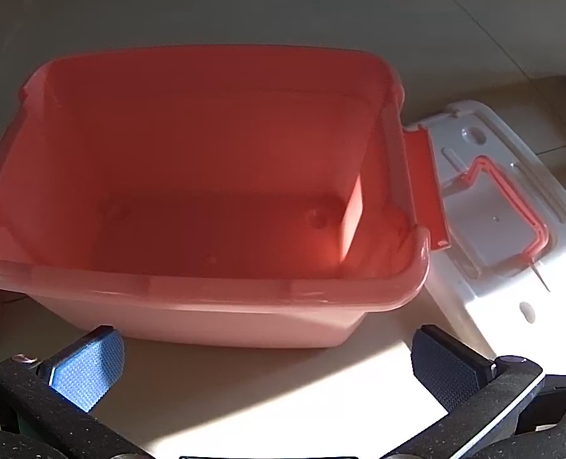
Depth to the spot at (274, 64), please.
Somewhere near 32.0 centimeters.
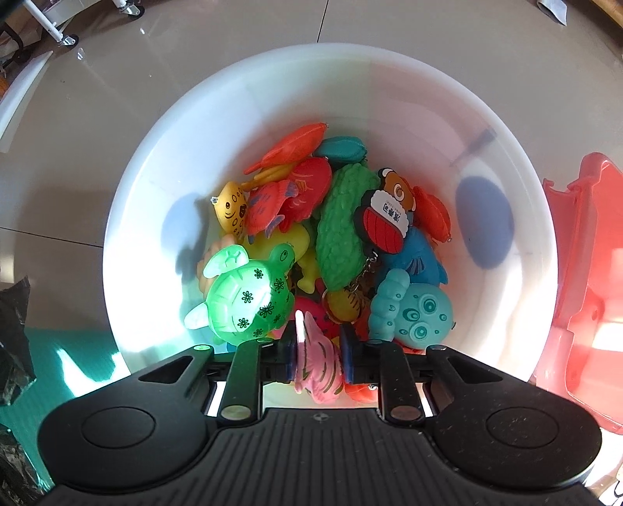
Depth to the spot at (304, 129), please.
Somewhere near 14.9 centimeters.
